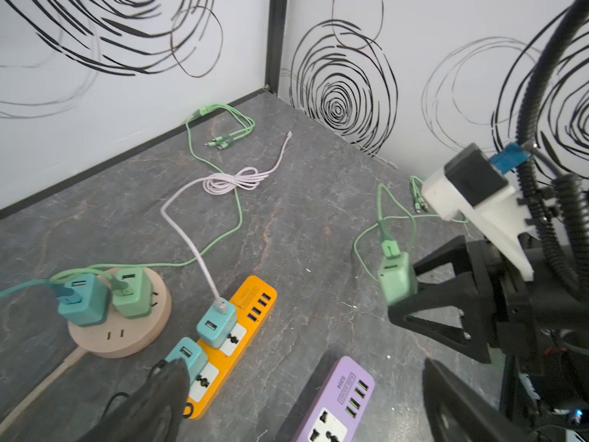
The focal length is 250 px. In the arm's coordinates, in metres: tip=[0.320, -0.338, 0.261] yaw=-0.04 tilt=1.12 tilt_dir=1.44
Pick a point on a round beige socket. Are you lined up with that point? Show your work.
Round beige socket: pixel (117, 338)
Where the gripper would land, going straight down: (259, 412)
Error right in the image ≈ -0.167 m
Error up in the image ≈ 0.063 m
Image right, in the arm's axes = (cos(yaw), sin(yaw)) = (cos(-0.04), sin(-0.04)) = (0.999, -0.040)
Image up, in the arm's axes = (-sin(yaw), cos(yaw)) = (0.040, 0.999)
Move = error right × image right + error up × image up = -0.167 × (0.999, -0.040) + 0.063 × (0.040, 0.999) = (-0.164, 0.070) m
New position = tip + move = (0.320, -0.338) + (-0.164, 0.070) = (0.156, -0.268) m
Length of the move = √((-0.164)² + 0.070²) = 0.178 m
Lined up (within 0.02 m)? 0.178 ≥ 0.02, so no
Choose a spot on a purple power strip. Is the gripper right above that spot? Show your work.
Purple power strip: pixel (328, 426)
Where the gripper would land, going straight down: (259, 412)
Error right in the image ≈ 0.074 m
Error up in the image ≈ -0.013 m
Image right, in the arm's axes = (cos(yaw), sin(yaw)) = (cos(-0.04), sin(-0.04)) = (0.999, -0.040)
Image up, in the arm's axes = (-sin(yaw), cos(yaw)) = (0.040, 0.999)
Move = error right × image right + error up × image up = 0.074 × (0.999, -0.040) + (-0.013) × (0.040, 0.999) = (0.073, -0.016) m
New position = tip + move = (0.320, -0.338) + (0.073, -0.016) = (0.393, -0.354) m
Length of the move = √(0.073² + (-0.016)²) = 0.075 m
Lined up (within 0.02 m)? 0.075 ≥ 0.02, so no
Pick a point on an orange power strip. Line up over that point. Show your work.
Orange power strip: pixel (254, 297)
Where the gripper would land, going straight down: (259, 412)
Error right in the image ≈ -0.022 m
Error up in the image ≈ 0.117 m
Image right, in the arm's axes = (cos(yaw), sin(yaw)) = (cos(-0.04), sin(-0.04)) = (0.999, -0.040)
Image up, in the arm's axes = (-sin(yaw), cos(yaw)) = (0.040, 0.999)
Move = error right × image right + error up × image up = -0.022 × (0.999, -0.040) + 0.117 × (0.040, 0.999) = (-0.017, 0.118) m
New position = tip + move = (0.320, -0.338) + (-0.017, 0.118) = (0.303, -0.220) m
Length of the move = √((-0.017)² + 0.118²) = 0.119 m
Lined up already (within 0.02 m)? 0.119 ≥ 0.02, so no
